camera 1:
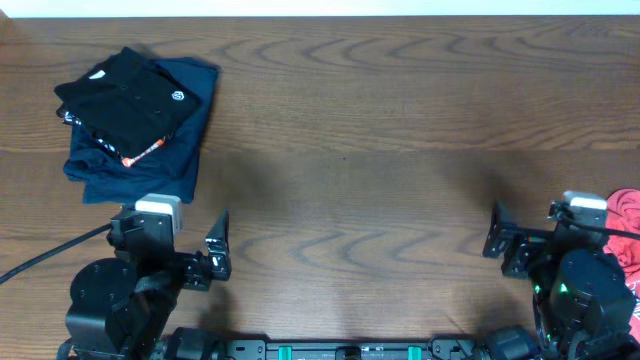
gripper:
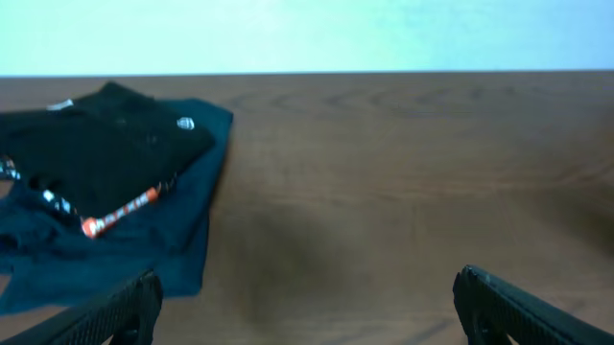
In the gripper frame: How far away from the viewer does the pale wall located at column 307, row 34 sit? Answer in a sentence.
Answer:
It's 62.0 cm away.
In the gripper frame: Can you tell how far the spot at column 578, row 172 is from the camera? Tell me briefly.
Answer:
Roughly 56.5 cm from the viewpoint.
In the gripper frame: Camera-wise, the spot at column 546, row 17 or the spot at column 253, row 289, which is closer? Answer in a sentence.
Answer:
That would be the spot at column 253, row 289.
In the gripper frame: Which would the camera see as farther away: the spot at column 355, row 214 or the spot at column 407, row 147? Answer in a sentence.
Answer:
The spot at column 407, row 147 is the farther one.
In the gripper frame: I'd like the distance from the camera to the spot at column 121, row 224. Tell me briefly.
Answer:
Looks like 36.4 cm.
